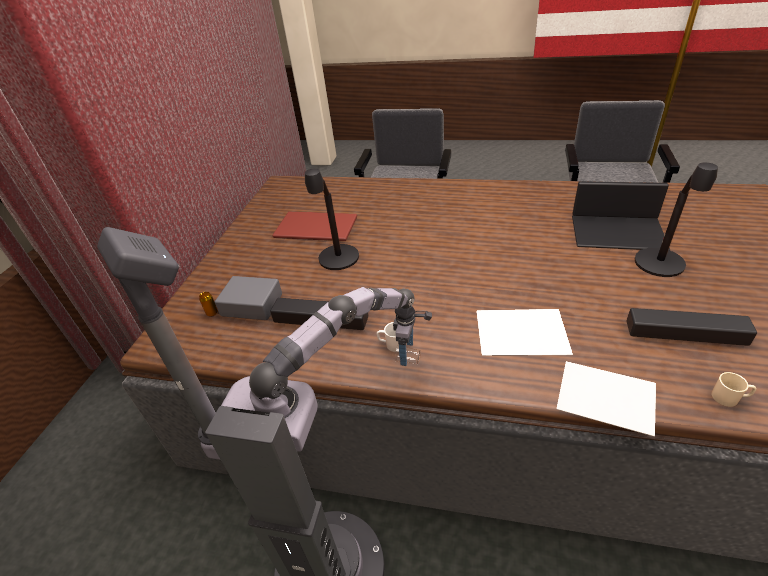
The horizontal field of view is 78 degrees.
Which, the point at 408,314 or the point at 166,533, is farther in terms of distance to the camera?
the point at 166,533

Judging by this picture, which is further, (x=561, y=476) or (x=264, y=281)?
(x=264, y=281)

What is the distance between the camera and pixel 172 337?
1.125 meters

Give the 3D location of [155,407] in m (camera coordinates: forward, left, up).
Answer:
(2.189, 1.049, -0.549)

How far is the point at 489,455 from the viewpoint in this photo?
1882mm

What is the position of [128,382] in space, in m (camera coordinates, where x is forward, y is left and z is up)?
(2.128, 1.140, -0.422)

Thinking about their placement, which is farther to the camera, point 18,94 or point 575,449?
point 18,94

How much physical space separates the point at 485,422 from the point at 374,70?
4473 millimetres

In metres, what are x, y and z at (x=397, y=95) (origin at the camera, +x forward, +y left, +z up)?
(5.320, -0.151, 2.148)

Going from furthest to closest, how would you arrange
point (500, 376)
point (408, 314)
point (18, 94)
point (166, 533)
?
point (166, 533) > point (18, 94) > point (500, 376) > point (408, 314)

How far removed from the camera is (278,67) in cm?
402.7

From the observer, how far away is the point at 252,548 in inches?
86.99

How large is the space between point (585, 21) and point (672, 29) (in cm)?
67.5

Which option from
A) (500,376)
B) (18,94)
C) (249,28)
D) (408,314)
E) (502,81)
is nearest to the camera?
(408,314)

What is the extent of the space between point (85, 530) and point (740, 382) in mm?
2930

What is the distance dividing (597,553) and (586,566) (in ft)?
0.263

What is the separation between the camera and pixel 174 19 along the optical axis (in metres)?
2.723

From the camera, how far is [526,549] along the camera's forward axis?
6.906 ft

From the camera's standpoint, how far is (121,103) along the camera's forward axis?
2.383 metres

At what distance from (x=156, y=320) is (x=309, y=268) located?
1474 millimetres

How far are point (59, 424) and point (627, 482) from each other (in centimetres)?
305.5

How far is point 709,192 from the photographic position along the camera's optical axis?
2760 millimetres

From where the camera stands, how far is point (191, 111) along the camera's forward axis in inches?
115.30
